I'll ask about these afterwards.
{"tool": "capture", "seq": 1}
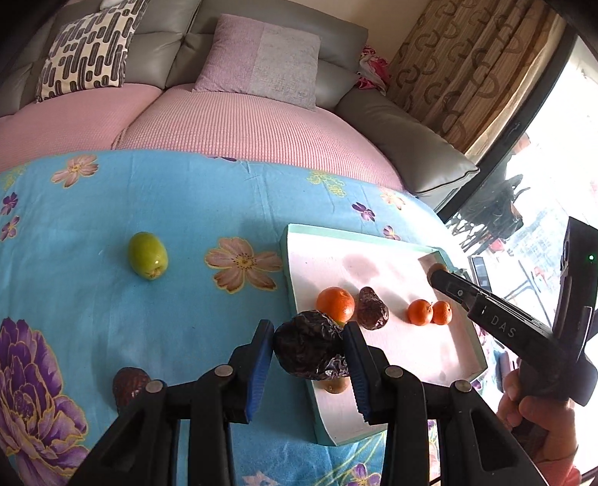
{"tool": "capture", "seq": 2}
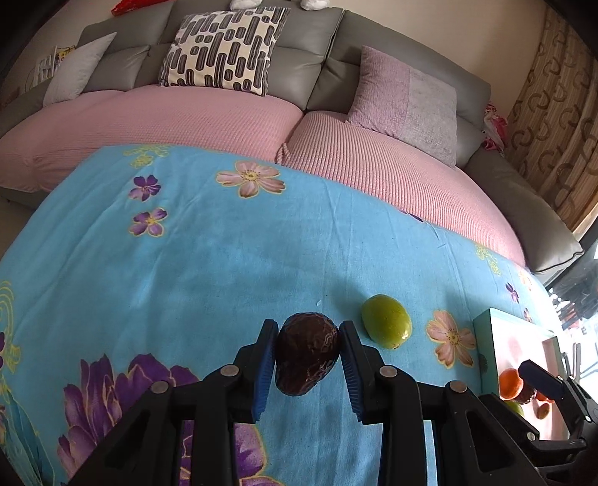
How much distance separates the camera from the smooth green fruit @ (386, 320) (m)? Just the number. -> 0.173
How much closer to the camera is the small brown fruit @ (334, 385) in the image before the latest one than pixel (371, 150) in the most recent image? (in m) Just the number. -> 0.319
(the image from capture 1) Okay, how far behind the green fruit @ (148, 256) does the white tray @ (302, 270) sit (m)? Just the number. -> 0.086
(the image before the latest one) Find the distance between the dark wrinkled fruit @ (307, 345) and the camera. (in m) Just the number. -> 0.102
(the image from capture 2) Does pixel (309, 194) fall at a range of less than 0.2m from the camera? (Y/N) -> N.
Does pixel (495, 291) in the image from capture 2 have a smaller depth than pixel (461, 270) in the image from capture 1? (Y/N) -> Y.
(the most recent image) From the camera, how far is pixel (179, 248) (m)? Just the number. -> 0.196
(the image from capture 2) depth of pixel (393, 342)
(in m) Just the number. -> 0.169
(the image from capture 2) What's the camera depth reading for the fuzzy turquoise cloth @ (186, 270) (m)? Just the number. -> 0.183
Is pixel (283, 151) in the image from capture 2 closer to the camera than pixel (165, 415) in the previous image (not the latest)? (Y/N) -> N.
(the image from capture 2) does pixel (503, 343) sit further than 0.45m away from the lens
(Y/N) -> N.
